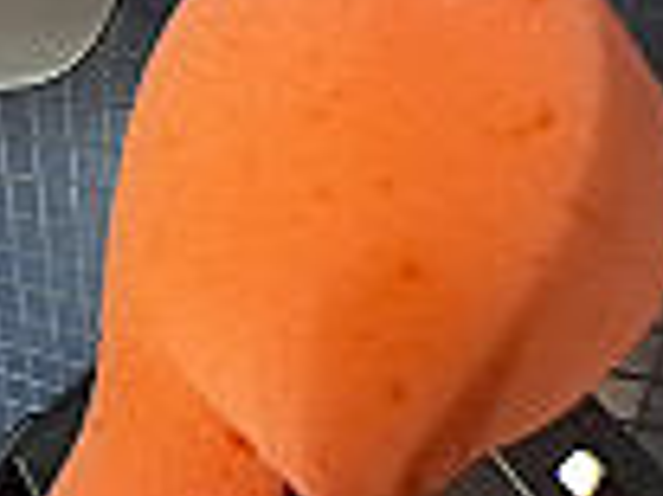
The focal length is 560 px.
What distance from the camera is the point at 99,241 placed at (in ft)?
2.143

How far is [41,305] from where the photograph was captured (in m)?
0.717

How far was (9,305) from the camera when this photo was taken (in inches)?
28.83

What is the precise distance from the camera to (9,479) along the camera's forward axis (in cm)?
50.6

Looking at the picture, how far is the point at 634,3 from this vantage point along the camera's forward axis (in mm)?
473

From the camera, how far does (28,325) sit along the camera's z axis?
73.6 centimetres

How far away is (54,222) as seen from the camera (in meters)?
0.662

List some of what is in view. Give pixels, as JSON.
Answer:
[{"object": "sponge", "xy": [402, 222]}]

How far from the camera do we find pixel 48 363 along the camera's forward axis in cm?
75.3

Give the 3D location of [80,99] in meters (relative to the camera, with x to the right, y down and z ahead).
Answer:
(-0.282, -0.167, 0.596)

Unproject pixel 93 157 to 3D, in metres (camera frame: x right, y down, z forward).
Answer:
(-0.275, -0.104, 0.617)
